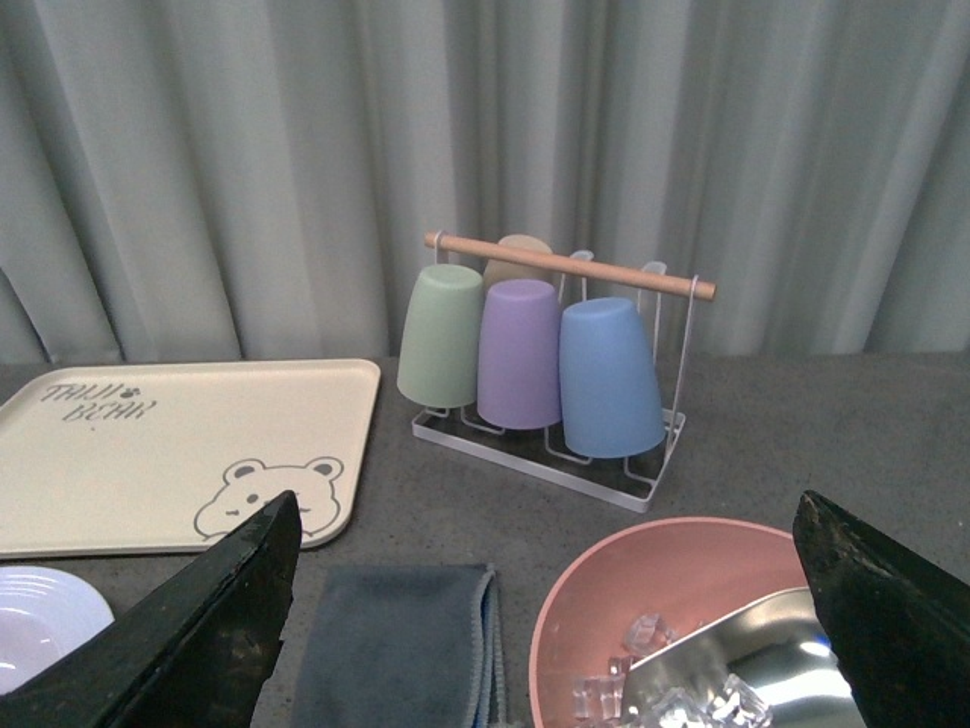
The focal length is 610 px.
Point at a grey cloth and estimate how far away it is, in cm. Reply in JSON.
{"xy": [402, 645], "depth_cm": 37.5}
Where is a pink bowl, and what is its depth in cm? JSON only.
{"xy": [607, 593], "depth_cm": 33.2}
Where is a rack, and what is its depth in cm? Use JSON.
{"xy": [569, 266], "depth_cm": 48.1}
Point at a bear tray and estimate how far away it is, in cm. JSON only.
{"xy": [168, 446], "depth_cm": 57.4}
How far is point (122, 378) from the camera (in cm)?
68.5
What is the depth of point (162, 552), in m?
0.461
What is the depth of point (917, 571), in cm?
7.8
